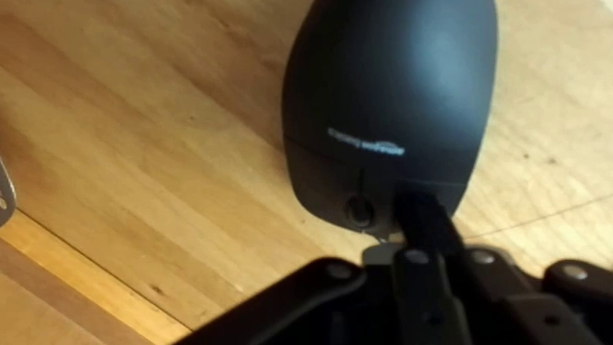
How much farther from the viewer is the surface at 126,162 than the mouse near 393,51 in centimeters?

Roughly 11.3 centimeters

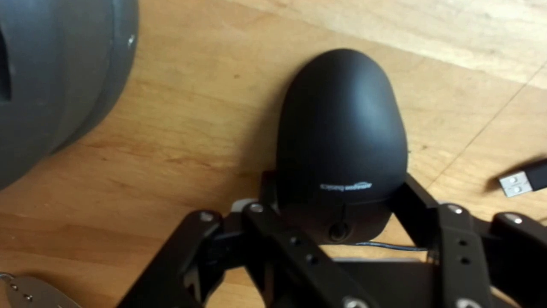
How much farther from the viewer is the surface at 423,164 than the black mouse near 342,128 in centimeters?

Roughly 4.6 centimeters

